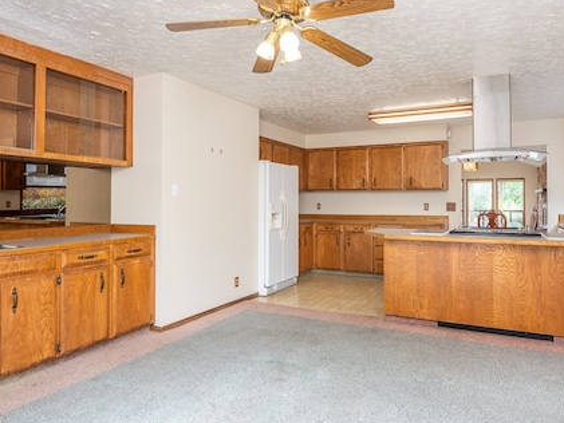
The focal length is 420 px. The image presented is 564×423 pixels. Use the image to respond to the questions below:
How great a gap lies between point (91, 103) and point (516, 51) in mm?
3531

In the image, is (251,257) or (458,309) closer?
(458,309)

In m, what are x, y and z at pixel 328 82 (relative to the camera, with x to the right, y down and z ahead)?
(0.46, -1.25, 3.95)

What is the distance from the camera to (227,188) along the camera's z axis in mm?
4665

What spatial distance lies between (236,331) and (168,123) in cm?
199

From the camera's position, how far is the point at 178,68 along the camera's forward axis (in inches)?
142

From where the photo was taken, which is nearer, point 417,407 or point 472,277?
point 417,407

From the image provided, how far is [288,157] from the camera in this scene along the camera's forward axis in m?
6.46

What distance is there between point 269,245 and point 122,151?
2139 millimetres

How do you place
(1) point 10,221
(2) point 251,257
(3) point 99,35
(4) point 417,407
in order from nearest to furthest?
(4) point 417,407 < (3) point 99,35 < (1) point 10,221 < (2) point 251,257

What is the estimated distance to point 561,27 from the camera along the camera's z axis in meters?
2.63

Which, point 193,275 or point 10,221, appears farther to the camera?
point 193,275

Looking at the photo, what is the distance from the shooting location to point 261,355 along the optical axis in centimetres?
326

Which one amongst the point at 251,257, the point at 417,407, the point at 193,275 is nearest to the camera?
the point at 417,407

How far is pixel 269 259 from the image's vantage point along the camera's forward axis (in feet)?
17.3

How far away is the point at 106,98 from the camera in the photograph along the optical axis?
3.78m

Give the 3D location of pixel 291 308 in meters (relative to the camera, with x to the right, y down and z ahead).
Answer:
(0.11, 1.05, 4.63)

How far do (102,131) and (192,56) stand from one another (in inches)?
45.2

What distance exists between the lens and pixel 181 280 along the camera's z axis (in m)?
4.08

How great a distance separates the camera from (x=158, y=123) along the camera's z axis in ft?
12.5

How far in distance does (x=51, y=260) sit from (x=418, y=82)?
3.50m

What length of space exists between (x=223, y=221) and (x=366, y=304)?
1.89 m

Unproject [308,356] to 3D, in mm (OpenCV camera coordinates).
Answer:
(209, 1089, 3211)
